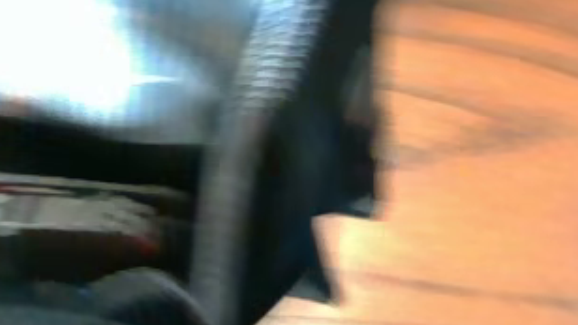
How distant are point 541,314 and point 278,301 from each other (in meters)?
0.094

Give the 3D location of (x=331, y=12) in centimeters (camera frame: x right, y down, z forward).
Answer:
(1.0, -3.4, 14.4)

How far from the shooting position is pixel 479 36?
15.2 centimetres

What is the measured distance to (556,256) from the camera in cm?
19.6

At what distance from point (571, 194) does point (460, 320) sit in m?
0.058

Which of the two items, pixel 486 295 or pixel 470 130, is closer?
pixel 470 130

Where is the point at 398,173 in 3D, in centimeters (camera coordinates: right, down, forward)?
(3.1, 0.3, 17.2)

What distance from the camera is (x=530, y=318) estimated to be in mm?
212

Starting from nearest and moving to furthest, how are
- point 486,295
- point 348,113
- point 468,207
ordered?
1. point 348,113
2. point 468,207
3. point 486,295

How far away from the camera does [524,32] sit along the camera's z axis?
0.153 meters

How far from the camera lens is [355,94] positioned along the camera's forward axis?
15.8 centimetres

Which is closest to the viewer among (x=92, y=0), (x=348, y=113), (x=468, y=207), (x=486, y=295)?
(x=92, y=0)

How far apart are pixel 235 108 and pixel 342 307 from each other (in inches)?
3.26

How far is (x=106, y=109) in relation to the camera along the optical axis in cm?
15.3

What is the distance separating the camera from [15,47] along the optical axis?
0.465ft

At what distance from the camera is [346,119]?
0.161 m

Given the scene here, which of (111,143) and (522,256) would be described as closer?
(111,143)

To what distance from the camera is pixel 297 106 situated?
6.07 inches

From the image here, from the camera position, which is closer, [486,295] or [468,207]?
[468,207]

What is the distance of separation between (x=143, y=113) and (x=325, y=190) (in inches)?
2.11

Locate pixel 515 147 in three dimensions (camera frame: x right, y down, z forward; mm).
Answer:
(63, -4, 171)
